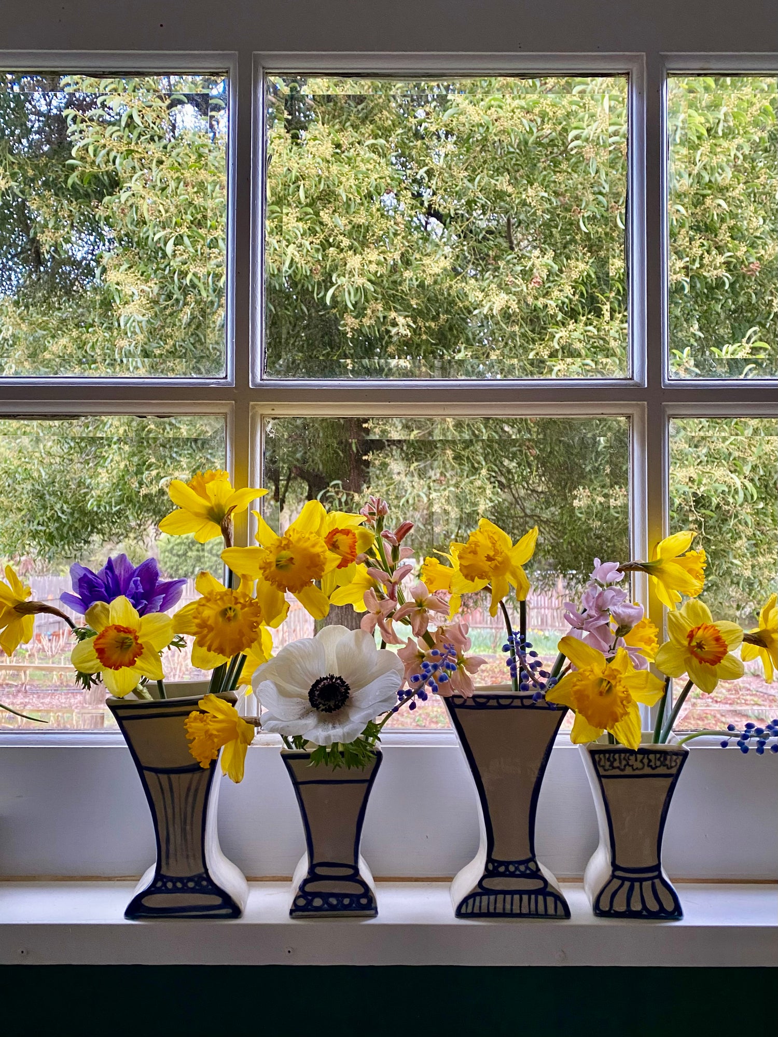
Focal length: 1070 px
> Give your best guess for how wide the glass pane at pixel (445, 228) is.
0.265 m
> The white anemone flower at pixel (328, 685): how wide?
0.091 m
> Which of the white anemone flower at pixel (328, 685) and the glass pane at pixel (445, 228) is at the greater distance from the camera?
the glass pane
